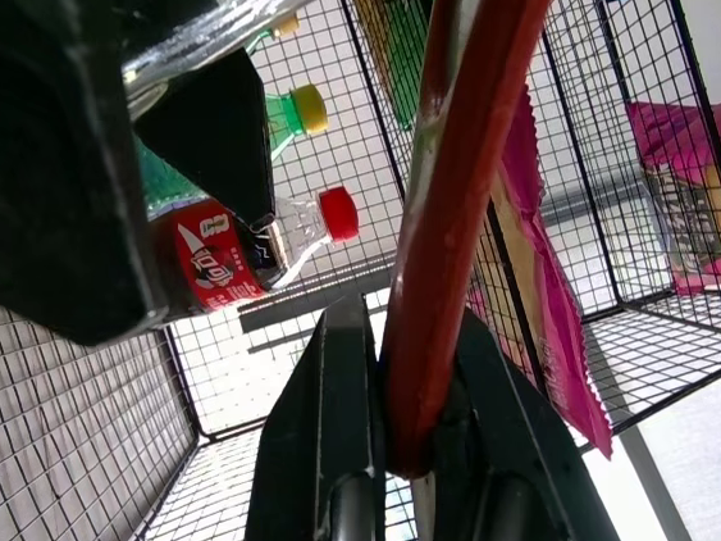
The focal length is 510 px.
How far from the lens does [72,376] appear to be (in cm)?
23.8

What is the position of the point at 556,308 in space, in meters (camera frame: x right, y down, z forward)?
(0.073, 0.014, 0.191)

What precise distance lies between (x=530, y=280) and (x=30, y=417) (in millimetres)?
210

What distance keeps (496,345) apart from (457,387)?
11 mm

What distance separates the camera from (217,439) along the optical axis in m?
0.40

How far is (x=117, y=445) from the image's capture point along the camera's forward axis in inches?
10.30

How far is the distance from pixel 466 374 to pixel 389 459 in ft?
0.05

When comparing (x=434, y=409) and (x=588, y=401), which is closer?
(x=434, y=409)

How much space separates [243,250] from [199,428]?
0.20m

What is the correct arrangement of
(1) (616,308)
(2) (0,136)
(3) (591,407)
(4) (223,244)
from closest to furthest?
1. (2) (0,136)
2. (3) (591,407)
3. (4) (223,244)
4. (1) (616,308)

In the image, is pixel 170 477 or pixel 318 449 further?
pixel 170 477

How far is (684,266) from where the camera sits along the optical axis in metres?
0.36

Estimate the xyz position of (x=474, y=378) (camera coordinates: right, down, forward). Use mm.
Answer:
(16, 15, 70)

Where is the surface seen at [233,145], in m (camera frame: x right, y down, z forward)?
(-0.036, -0.036, 0.141)

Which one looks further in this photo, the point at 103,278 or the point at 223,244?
the point at 223,244

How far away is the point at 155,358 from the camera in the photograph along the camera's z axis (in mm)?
349

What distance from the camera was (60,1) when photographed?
4.2 cm

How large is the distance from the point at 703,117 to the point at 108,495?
1.234 feet

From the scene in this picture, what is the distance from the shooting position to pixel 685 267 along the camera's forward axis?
0.36 metres

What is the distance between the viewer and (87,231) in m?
0.05

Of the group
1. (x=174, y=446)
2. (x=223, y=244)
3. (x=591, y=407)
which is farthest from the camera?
(x=174, y=446)

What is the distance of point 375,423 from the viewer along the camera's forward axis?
0.07 m

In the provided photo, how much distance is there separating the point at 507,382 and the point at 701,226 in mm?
328
